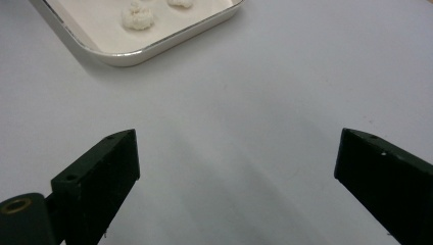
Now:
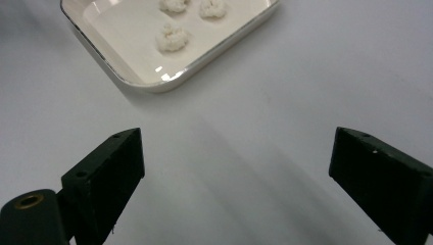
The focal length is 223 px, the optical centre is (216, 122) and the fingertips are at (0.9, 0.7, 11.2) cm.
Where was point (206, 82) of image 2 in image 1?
[168, 63]
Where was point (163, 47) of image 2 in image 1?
[128, 24]
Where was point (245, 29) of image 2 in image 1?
[210, 20]
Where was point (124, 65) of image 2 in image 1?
[82, 34]
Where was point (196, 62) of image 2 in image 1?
[161, 42]
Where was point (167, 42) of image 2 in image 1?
[133, 19]
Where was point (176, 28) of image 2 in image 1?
[143, 8]
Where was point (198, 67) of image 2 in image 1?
[161, 49]
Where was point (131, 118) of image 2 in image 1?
[87, 88]
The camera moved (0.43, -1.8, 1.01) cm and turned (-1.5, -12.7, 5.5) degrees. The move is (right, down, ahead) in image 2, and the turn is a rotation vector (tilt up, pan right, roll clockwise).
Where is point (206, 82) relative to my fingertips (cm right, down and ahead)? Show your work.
Same point in image 1: (168, 63)
Lens distortion: small
Without the rotation = (168, 63) rotated by (1.5, 12.7, -5.5) degrees = (212, 61)
Shift in y = 61 − 82 = -21 px
Pixels from centre = 61 − 122 = -61 px
Depth = (focal length × move down − pixels from centre × move ahead) ÷ shift = (223 × (-1.8) − (-61) × 1.01) ÷ (-21) = (-401.4 − (-61.61)) ÷ (-21) = -339.79 ÷ (-21) = 16.2 cm
Right of the camera = (x − centre x) × depth ÷ focal length = (206 − 216) × 16.2 ÷ 223 = -0.7 cm
Down from the camera = (y − centre y) × depth ÷ focal length = (82 − 122) × 16.2 ÷ 223 = -2.9 cm
From the fingertips = (right, down, depth) − fingertips = (-0.7, -2.9, 16.2) − (0.9, 0.7, 11.2) = (-1.6, -3.6, 5.0) cm
Would closing now pinch that exact spot? no
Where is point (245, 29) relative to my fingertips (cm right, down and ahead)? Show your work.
Same point in image 1: (210, 20)
Lens distortion: small
Without the rotation = (210, 20) rotated by (1.5, 12.7, -5.5) degrees = (250, 10)
Shift in y = 10 − 29 = -19 px
Pixels from centre = 10 − 122 = -112 px
Depth = (focal length × move down − pixels from centre × move ahead) ÷ shift = (223 × (-1.8) − (-112) × 1.01) ÷ (-19) = (-401.4 − (-113.12)) ÷ (-19) = -288.28 ÷ (-19) = 15.2 cm
Right of the camera = (x − centre x) × depth ÷ focal length = (245 − 216) × 15.2 ÷ 223 = 2.0 cm
Down from the camera = (y − centre y) × depth ÷ focal length = (29 − 122) × 15.2 ÷ 223 = -6.3 cm
From the fingertips = (right, down, depth) − fingertips = (2.0, -6.3, 15.2) − (0.9, 0.7, 11.2) = (1.1, -7.0, 4.0) cm
Would closing now pinch that exact spot? no
